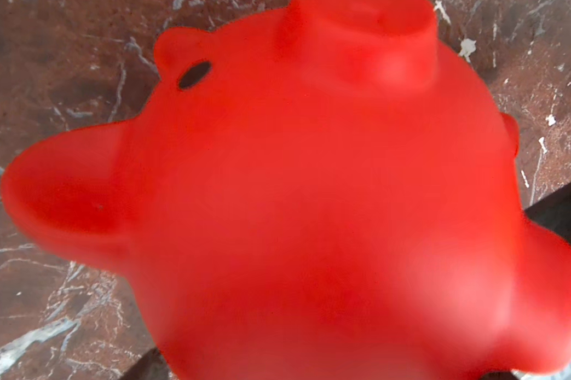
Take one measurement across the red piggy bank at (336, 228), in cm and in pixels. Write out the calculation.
Real span ≈ 8.5 cm
Edges: (171, 368), (491, 97)
Span in pixels = sqrt((491 - 171)^2 + (368 - 97)^2) = 419 px
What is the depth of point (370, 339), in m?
0.07
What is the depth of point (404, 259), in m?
0.06
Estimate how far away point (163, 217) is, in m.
0.07
